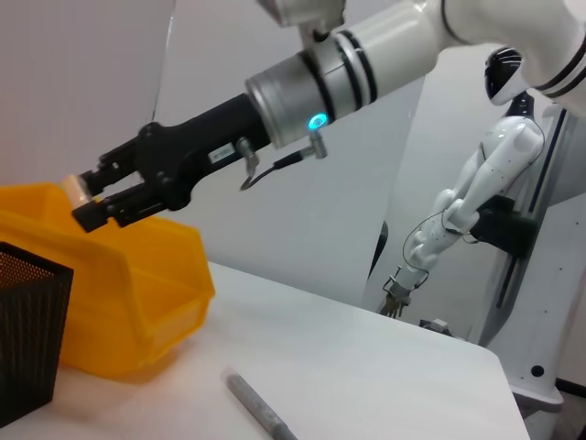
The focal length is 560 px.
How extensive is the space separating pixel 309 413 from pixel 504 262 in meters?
1.763

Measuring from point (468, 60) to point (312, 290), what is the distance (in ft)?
6.153

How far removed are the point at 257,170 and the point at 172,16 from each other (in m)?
0.274

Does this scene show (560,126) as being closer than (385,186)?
No

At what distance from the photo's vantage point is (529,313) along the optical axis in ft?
6.643

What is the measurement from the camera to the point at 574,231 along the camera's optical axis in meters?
1.936

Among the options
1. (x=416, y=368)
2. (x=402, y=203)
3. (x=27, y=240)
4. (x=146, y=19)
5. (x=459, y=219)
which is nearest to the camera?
(x=27, y=240)

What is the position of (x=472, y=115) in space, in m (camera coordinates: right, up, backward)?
(0.808, 0.464, -2.456)

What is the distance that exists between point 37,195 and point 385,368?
428 millimetres

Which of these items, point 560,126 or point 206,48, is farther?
point 560,126

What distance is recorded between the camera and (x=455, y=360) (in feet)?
2.400

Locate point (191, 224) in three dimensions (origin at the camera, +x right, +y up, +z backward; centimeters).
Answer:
(-15.8, -0.3, -92.6)

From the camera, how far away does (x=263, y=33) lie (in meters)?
0.856

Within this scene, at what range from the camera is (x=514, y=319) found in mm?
2052

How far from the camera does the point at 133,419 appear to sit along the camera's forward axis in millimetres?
438

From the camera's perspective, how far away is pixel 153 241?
0.580 m

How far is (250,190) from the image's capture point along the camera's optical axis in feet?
2.947

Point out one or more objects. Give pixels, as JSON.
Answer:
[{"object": "eraser", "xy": [74, 190]}]
